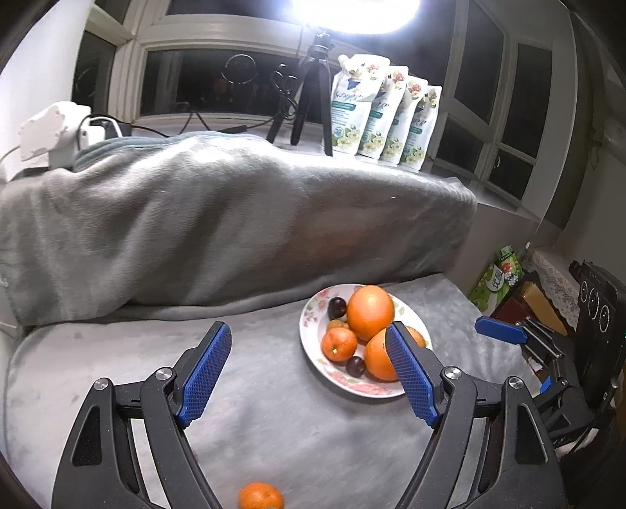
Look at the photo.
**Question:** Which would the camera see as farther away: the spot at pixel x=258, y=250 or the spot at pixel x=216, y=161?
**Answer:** the spot at pixel x=258, y=250

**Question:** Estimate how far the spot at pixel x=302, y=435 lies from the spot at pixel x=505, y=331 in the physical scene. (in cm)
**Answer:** about 22.4 cm

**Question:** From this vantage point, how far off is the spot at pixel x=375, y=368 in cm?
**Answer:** about 23.3 cm

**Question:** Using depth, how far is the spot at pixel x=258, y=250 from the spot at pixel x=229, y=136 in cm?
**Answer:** about 13.7 cm

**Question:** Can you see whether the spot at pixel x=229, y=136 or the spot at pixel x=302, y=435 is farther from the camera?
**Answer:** the spot at pixel x=229, y=136

